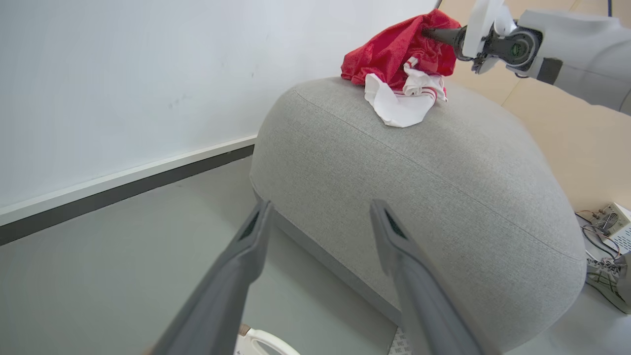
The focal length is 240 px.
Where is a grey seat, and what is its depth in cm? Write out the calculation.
Position in the image: (443, 187)
Opposite edges: (291, 88), (566, 309)
Apparent span = sqrt((566 - 291)^2 + (309 - 88)^2) = 353 px
True span ≈ 50.7 cm
Distance from the camera = focal length * true span / apparent span = 240 * 50.7 / 353 = 34.5 cm
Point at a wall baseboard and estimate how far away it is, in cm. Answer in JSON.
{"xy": [123, 183], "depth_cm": 48.7}
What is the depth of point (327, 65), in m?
0.847
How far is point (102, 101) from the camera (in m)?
0.387
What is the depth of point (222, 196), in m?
0.618
